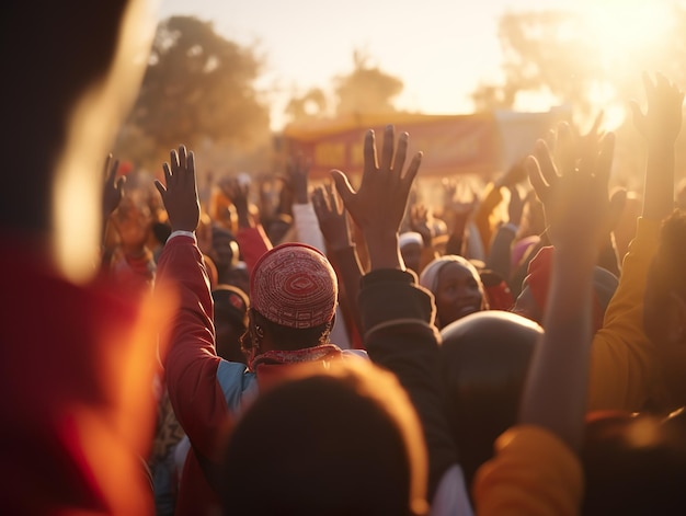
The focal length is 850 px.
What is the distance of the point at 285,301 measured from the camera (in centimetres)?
269

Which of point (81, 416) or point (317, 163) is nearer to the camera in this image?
point (81, 416)

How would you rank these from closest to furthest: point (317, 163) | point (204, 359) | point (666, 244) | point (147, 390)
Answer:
point (147, 390) < point (666, 244) < point (204, 359) < point (317, 163)

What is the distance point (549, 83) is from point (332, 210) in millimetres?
64927

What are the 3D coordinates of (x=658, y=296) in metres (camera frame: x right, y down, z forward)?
(0.79, 0.10, 2.13)

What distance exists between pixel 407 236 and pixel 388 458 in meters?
4.60

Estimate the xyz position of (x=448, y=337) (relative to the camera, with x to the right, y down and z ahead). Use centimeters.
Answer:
(24, 18, 196)

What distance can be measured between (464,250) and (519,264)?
103 centimetres

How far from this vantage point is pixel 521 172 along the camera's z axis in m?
6.57

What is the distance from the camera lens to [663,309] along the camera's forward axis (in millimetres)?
2123

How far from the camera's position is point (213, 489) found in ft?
9.04

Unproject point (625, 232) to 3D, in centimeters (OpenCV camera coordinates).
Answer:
(187, -17, 564)

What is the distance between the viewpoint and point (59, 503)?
1404 mm

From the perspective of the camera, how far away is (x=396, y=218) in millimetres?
2090

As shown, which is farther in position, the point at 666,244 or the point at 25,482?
the point at 666,244

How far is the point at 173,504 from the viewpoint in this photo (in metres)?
4.80

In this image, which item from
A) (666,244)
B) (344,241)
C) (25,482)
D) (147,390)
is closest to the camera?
(25,482)

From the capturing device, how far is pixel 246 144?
2338 inches

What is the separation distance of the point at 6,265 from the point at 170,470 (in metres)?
3.58

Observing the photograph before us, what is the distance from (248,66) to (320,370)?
58.6m

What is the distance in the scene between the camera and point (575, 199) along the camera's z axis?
1.68 metres

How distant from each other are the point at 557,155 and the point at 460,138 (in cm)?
1227

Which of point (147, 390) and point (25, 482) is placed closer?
point (25, 482)
